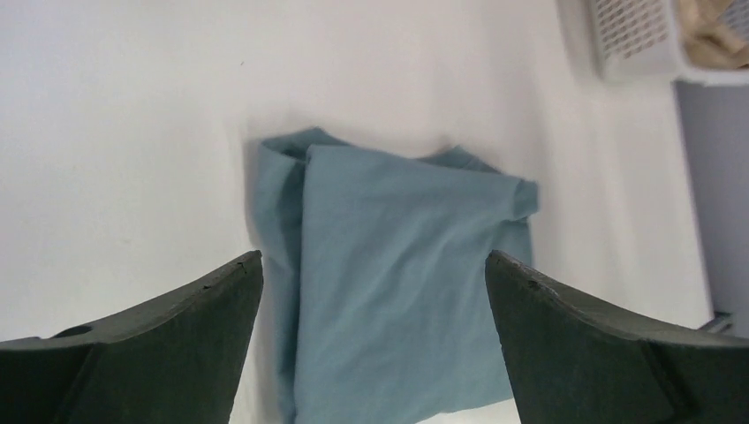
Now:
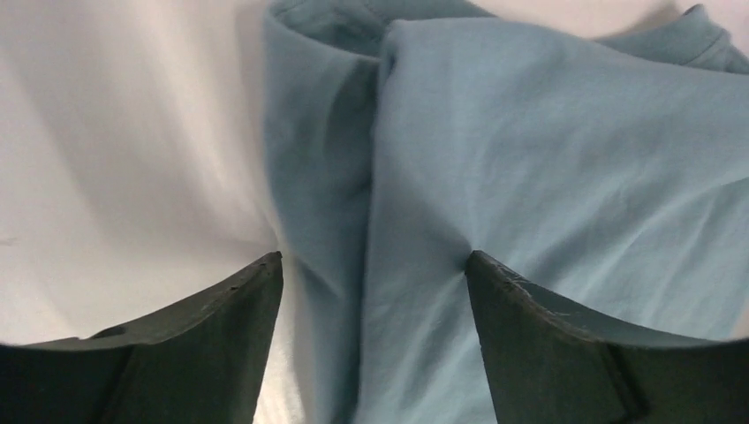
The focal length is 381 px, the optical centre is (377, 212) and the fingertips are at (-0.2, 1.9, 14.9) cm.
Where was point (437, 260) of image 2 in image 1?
[339, 252]
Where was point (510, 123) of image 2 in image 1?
[368, 190]
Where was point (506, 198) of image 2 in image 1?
[373, 226]
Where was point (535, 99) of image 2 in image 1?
[379, 180]
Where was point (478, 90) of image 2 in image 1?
[349, 175]
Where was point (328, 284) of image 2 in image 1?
[281, 266]
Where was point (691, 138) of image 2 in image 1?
[458, 198]
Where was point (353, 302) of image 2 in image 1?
[297, 274]
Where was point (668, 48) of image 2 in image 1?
[449, 162]
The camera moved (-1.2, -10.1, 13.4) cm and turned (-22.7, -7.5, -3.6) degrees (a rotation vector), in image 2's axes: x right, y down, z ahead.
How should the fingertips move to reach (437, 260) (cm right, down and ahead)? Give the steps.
Match in image 1: (339, 252)
Lens distortion: small
Corrected for the turn = (339, 252) rotated by (22.7, 7.5, 3.6) degrees = (392, 97)
Disparity in y = 97 − 260 = -163 px
Pixels from centre = 97 − 212 = -115 px
Depth = (focal length × move down − pixels from centre × move ahead) / disparity = (381 × (-10.1) − (-115) × 13.4) / (-163) = (-3848.1 − (-1541)) / (-163) = -2307.1 / (-163) = 14.2 cm
Right of the camera = (x − centre x) × depth / focal length = (437 − 377) × 14.2 / 381 = 2.2 cm
Down from the camera = (y − centre y) × depth / focal length = (260 − 212) × 14.2 / 381 = 1.8 cm
Offset = (right, down, depth) − fingertips = (2.2, 1.8, 14.2) − (-0.2, 1.9, 14.9) = (2.4, -0.1, -0.7) cm
If I closed now, would that point be between the fingertips? maybe
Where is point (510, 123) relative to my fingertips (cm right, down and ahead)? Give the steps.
Match in image 1: (368, 190)
Lens distortion: small
Corrected for the turn = (368, 190) rotated by (22.7, 7.5, 3.6) degrees = (427, 26)
Disparity in y = 26 − 123 = -97 px
Pixels from centre = 26 − 212 = -186 px
Depth = (focal length × move down − pixels from centre × move ahead) / disparity = (381 × (-10.1) − (-186) × 13.4) / (-97) = (-3848.1 − (-2492.4)) / (-97) = -1355.7 / (-97) = 14.0 cm
Right of the camera = (x − centre x) × depth / focal length = (510 − 377) × 14.0 / 381 = 4.9 cm
Down from the camera = (y − centre y) × depth / focal length = (123 − 212) × 14.0 / 381 = -3.3 cm
Offset = (right, down, depth) − fingertips = (4.9, -3.3, 14.0) − (-0.2, 1.9, 14.9) = (5.1, -5.2, -0.9) cm
If I closed now, would that point be between the fingertips? no
